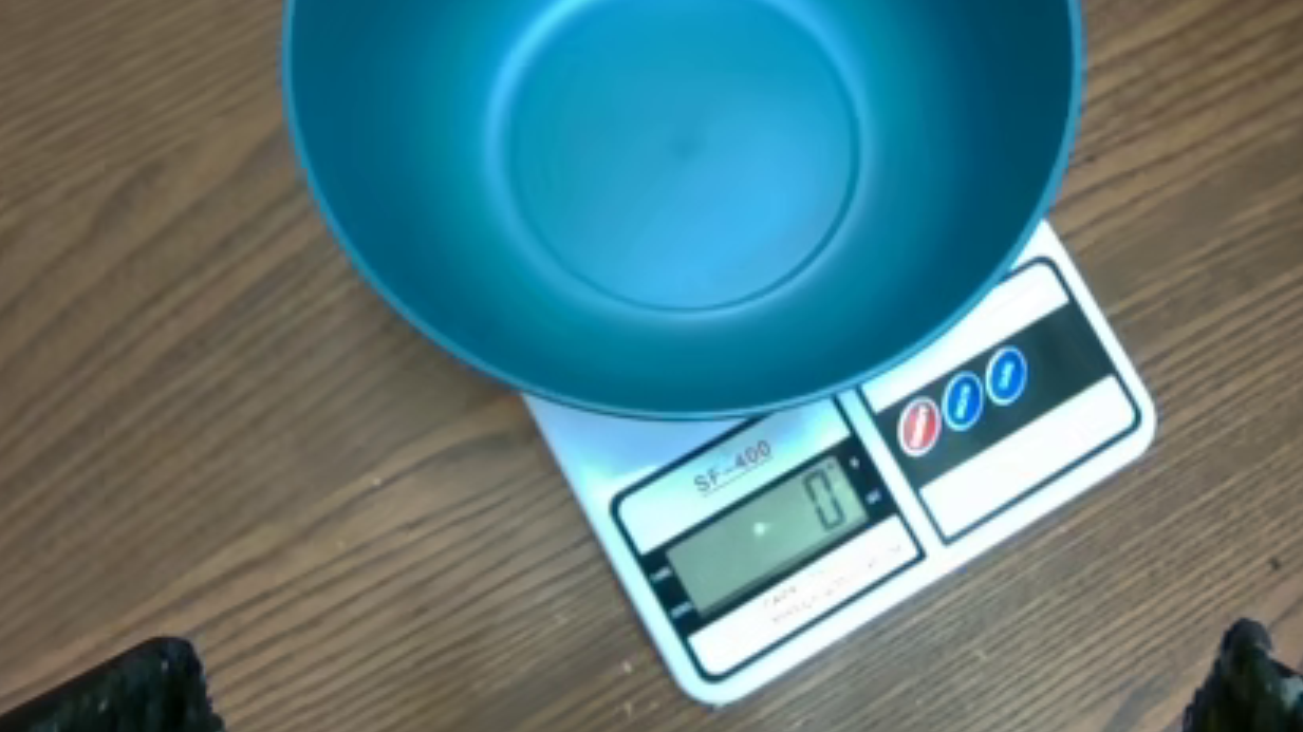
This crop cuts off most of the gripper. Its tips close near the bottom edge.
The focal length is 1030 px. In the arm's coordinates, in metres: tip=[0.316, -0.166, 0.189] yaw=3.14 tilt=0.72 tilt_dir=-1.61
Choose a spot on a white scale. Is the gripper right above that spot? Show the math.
White scale: pixel (781, 521)
Going straight down, the gripper lands at: (689, 641)
Error right in the image ≈ 0.024 m
Error up in the image ≈ 0.032 m
Image right, in the arm's axes = (cos(yaw), sin(yaw)) = (cos(3.14), sin(3.14)) = (-1.000, 0.002)
Image up, in the arm's axes = (-sin(yaw), cos(yaw)) = (-0.002, -1.000)
Move = error right · image right + error up · image up = 0.024 · (-1.000, 0.002) + 0.032 · (-0.002, -1.000) = (-0.024, -0.032) m
New position = tip + move = (0.316, -0.166) + (-0.024, -0.032) = (0.292, -0.198) m
Distance to move = √((-0.024)² + (-0.032)²) = 0.040 m
Lined up (within 0.02 m)? 0.040 ≥ 0.02, so no
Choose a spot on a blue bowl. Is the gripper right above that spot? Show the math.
Blue bowl: pixel (683, 20)
Going straight down, the gripper lands at: (689, 641)
Error right in the image ≈ -0.004 m
Error up in the image ≈ 0.170 m
Image right, in the arm's axes = (cos(yaw), sin(yaw)) = (cos(3.14), sin(3.14)) = (-1.000, 0.002)
Image up, in the arm's axes = (-sin(yaw), cos(yaw)) = (-0.002, -1.000)
Move = error right · image right + error up · image up = -0.004 · (-1.000, 0.002) + 0.170 · (-0.002, -1.000) = (0.004, -0.170) m
New position = tip + move = (0.316, -0.166) + (0.004, -0.170) = (0.320, -0.336) m
Distance to move = √(0.004² + (-0.170)²) = 0.170 m
Lined up (within 0.02 m)? 0.170 ≥ 0.02, so no
